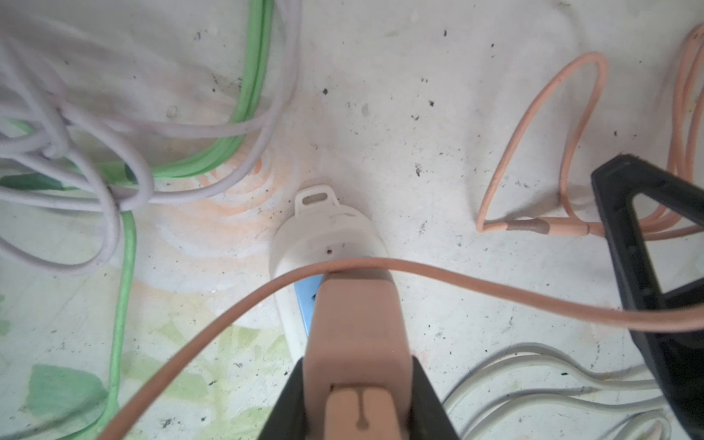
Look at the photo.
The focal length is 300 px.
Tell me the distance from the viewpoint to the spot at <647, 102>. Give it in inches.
The depth is 6.9 inches.

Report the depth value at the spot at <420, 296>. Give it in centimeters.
The depth is 18.0 centimeters.

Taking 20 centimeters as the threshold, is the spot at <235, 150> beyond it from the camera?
No.

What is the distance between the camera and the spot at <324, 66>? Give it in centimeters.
About 12.7 centimeters.

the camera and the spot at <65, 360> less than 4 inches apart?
No.

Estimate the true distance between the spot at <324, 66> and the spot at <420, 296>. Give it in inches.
Approximately 5.0 inches.

